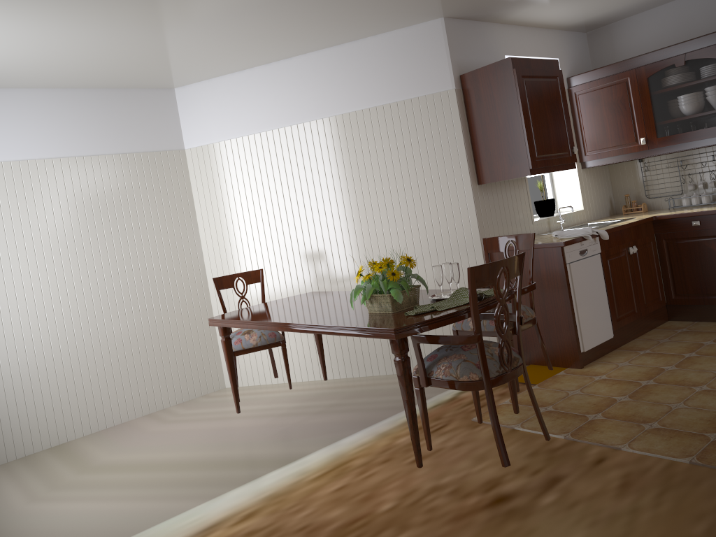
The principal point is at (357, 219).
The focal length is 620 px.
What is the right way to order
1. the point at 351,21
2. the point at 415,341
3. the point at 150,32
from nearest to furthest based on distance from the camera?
the point at 415,341, the point at 150,32, the point at 351,21

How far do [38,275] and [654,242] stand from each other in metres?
4.43

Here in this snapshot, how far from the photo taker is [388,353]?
14.9 feet

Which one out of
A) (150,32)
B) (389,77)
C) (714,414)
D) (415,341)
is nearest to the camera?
(415,341)

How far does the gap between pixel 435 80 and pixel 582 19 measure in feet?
5.16

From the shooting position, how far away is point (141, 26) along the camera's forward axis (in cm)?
349

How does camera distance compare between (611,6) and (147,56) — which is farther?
(611,6)

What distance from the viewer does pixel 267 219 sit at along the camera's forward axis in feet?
15.7

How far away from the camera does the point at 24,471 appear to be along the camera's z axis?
3.75 m

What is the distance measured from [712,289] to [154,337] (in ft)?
13.4

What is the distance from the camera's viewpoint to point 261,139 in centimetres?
476

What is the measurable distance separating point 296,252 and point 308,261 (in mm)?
118

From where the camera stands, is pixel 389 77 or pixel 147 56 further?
pixel 389 77

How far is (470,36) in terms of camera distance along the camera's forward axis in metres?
4.46

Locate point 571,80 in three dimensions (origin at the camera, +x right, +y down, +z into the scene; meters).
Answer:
(1.78, -1.16, 5.16)

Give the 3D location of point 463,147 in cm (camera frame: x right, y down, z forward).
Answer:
(73, -50, 428)

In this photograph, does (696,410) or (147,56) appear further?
(147,56)

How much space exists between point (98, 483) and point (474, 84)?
3.35m

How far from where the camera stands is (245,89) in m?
4.79

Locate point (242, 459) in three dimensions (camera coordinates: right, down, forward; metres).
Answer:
(-0.62, 1.30, 3.34)

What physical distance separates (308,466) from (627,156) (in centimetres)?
345

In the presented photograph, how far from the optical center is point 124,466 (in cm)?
355

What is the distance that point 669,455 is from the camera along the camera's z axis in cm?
254
